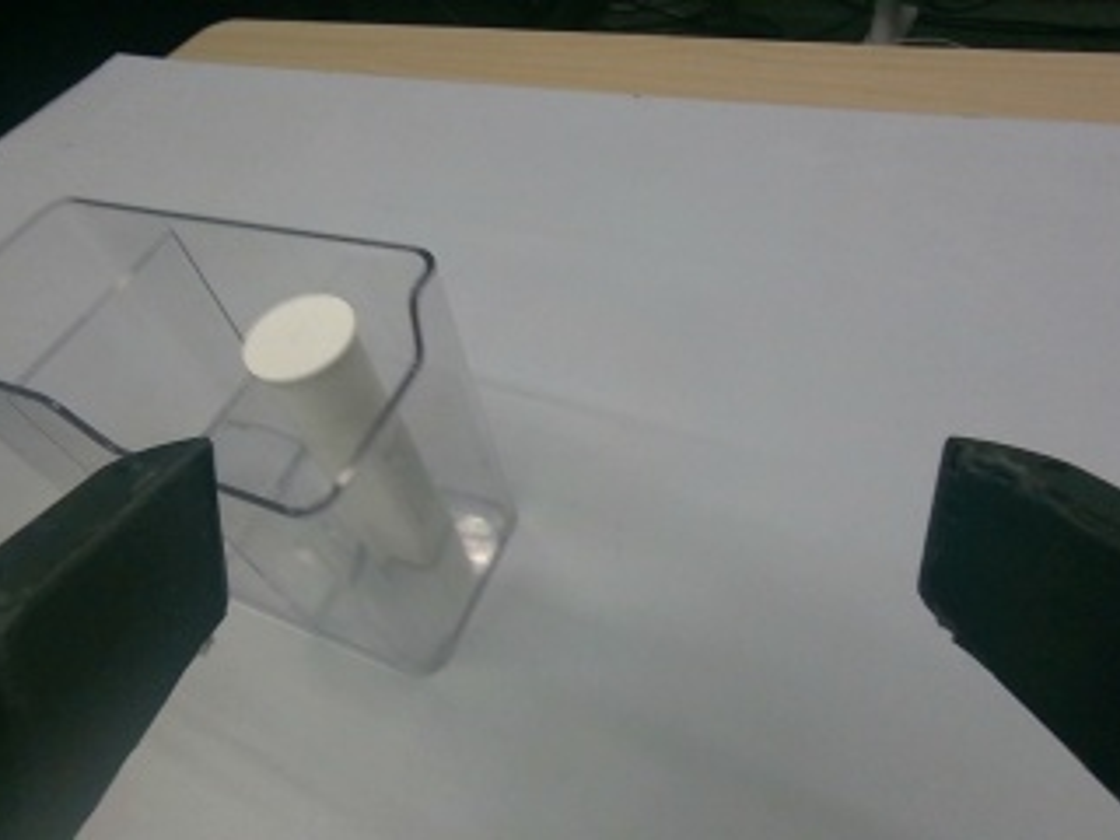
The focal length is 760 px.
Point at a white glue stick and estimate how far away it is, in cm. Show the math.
Pixel: (306, 358)
Endpoints: (280, 307), (437, 556)
Span in pixels = sqrt((437 - 280)^2 + (556 - 307)^2) = 294 px
True span: about 7.2 cm
Distance = focal length * true span / span in pixels = 760 * 7.2 / 294 = 18.6 cm
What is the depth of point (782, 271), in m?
0.282
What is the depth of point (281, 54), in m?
0.526
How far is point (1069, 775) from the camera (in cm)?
16.9
